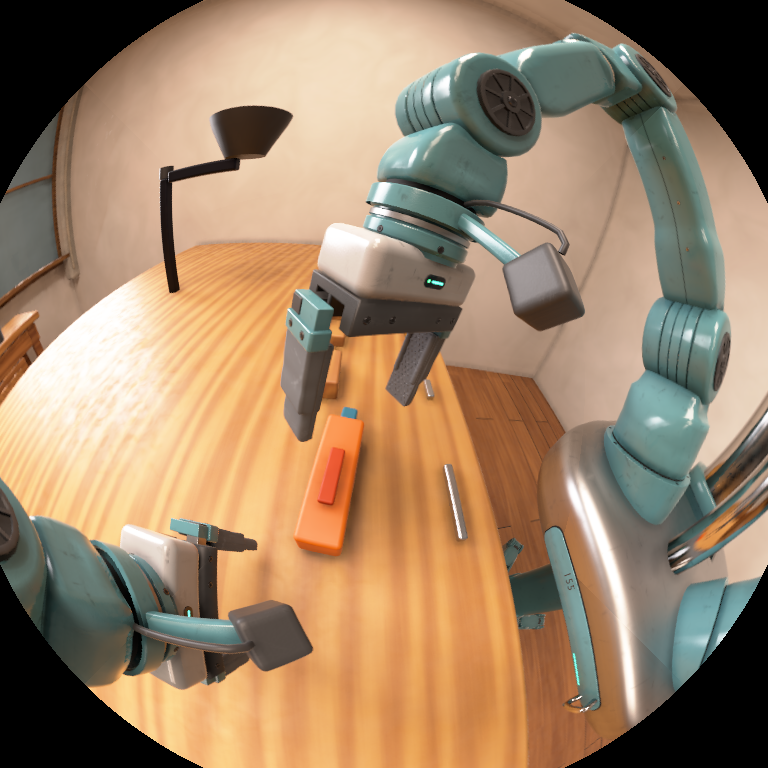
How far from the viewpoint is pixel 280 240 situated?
51.72 inches

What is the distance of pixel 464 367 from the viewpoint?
2059 mm

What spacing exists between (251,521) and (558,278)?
0.35 metres

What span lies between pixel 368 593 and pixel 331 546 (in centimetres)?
8.0

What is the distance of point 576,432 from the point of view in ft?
0.85

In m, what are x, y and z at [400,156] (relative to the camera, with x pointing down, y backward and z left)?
(-0.113, -0.091, -0.008)

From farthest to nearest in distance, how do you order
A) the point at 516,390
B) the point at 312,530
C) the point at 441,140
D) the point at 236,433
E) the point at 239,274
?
the point at 516,390
the point at 239,274
the point at 236,433
the point at 312,530
the point at 441,140

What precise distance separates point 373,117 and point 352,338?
1368 mm

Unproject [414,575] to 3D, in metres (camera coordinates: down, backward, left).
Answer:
(0.226, -0.242, -0.036)

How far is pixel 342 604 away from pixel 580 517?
10.45 inches

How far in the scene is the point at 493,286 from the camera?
1.58 m

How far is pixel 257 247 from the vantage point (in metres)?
1.18

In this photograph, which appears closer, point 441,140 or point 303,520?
point 441,140

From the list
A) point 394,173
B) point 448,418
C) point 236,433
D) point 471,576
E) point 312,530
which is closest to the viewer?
point 394,173

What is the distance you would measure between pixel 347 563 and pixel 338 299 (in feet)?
0.91

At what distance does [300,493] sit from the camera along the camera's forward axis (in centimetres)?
29.9

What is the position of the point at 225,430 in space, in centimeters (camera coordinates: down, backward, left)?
(7.2, -34.0, 24.6)

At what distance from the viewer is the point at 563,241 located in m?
0.07

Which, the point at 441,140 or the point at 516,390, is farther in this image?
the point at 516,390

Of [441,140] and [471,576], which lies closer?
[441,140]

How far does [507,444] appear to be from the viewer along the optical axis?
1.49 m

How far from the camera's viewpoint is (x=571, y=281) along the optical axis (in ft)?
0.22

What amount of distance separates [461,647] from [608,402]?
6.080 ft
